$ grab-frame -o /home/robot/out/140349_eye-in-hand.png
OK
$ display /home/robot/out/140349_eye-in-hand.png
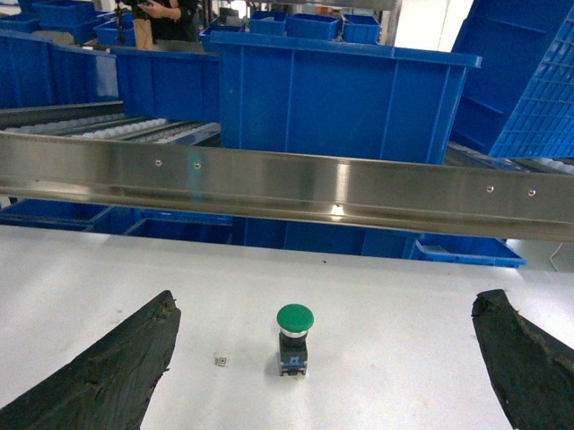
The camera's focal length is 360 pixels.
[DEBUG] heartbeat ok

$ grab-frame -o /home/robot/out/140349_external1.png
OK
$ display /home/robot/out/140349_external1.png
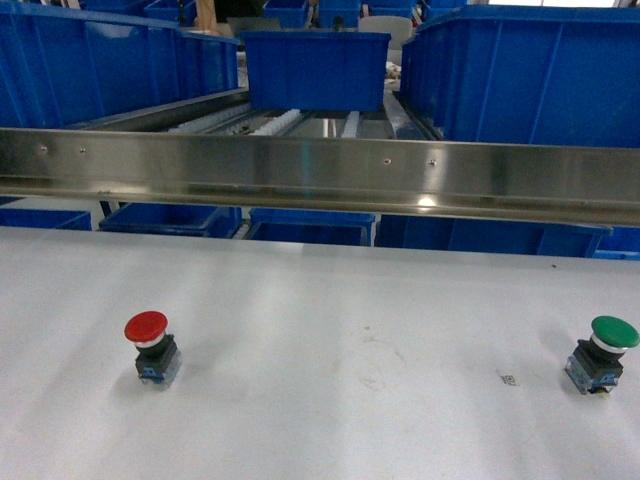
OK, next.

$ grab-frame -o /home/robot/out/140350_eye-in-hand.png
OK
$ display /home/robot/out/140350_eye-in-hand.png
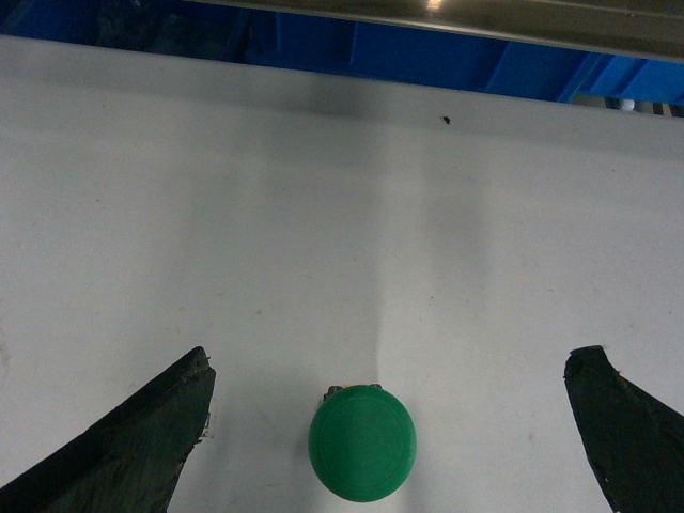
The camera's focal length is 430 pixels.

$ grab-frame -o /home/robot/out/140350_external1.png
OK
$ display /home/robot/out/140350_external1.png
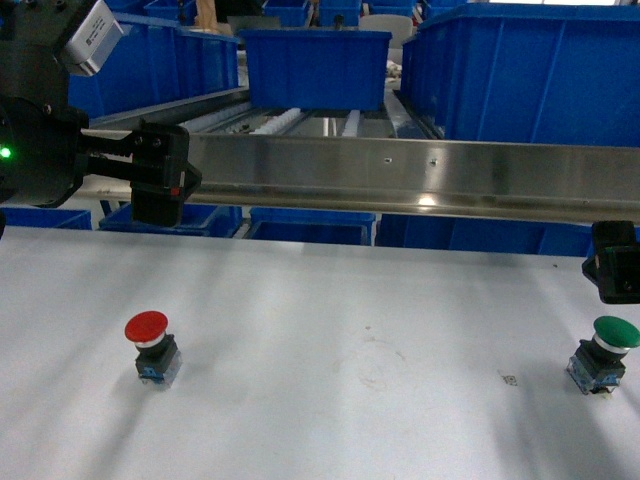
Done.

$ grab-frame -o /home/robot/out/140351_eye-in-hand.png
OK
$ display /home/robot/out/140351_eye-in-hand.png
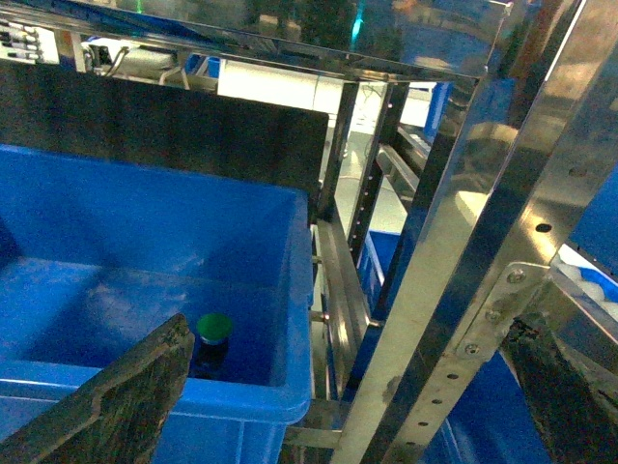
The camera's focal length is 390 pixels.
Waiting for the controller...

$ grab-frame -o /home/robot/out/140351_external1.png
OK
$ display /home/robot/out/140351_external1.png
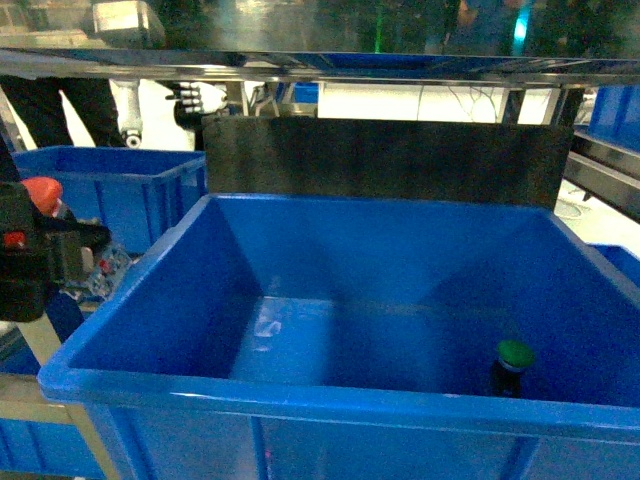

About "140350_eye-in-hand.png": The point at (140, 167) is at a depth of 0.263 meters.
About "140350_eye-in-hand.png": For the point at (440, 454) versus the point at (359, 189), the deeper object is the point at (359, 189).
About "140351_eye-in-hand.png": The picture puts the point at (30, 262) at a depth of 0.564 meters.
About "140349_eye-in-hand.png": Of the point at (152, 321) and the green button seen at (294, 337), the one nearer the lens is the point at (152, 321).
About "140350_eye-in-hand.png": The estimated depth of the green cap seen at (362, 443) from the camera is 0.145 meters.
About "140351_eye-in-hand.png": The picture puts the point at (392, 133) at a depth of 0.916 meters.
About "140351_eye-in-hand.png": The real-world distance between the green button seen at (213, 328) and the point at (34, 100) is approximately 0.373 meters.
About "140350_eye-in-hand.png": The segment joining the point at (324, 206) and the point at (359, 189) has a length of 0.023 meters.
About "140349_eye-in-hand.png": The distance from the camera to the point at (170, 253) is 0.581 meters.
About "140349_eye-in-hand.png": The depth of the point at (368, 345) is 0.439 meters.
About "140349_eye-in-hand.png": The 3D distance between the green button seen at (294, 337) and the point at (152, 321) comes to 0.301 meters.
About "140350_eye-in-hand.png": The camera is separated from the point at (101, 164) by 0.263 meters.
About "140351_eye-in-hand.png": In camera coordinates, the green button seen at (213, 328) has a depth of 0.411 meters.
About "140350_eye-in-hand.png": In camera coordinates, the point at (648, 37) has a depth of 0.195 meters.
